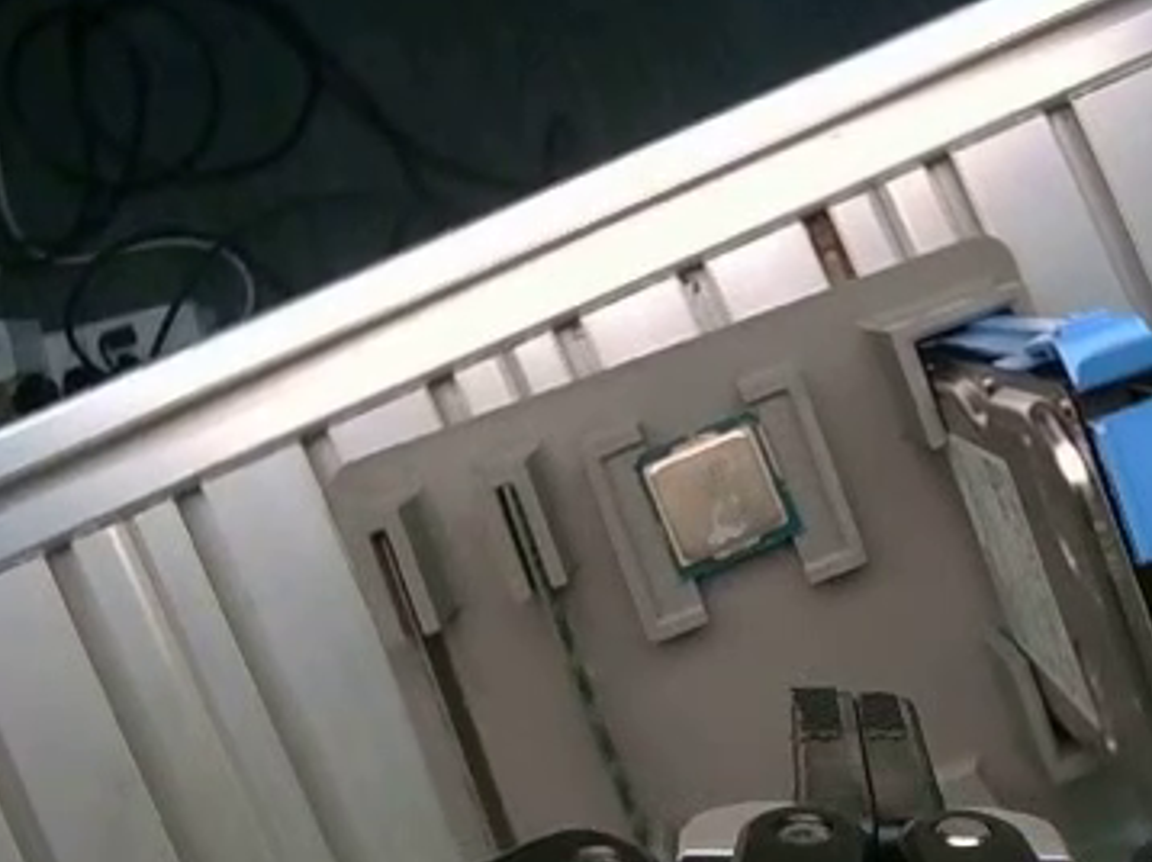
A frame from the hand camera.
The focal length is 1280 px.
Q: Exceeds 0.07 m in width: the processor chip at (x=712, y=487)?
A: no
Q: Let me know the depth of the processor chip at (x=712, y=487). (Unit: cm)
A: Its depth is about 35.2 cm.
